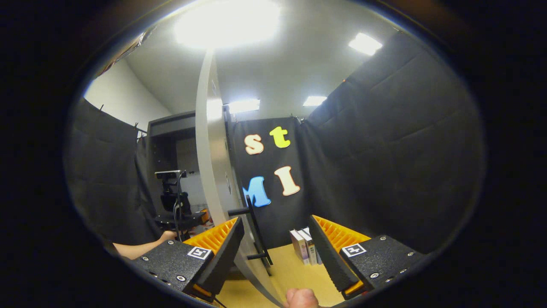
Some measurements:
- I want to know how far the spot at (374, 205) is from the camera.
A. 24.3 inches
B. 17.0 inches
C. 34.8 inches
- A.
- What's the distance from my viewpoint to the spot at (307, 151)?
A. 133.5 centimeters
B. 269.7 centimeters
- A.
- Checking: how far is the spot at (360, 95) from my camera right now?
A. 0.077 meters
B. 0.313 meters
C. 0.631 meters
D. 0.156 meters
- C.
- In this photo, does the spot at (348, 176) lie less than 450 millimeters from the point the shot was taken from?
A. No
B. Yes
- A.
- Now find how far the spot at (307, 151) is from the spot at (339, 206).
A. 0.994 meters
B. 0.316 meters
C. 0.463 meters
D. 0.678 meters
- D.
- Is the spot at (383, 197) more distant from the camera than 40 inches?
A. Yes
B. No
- B.
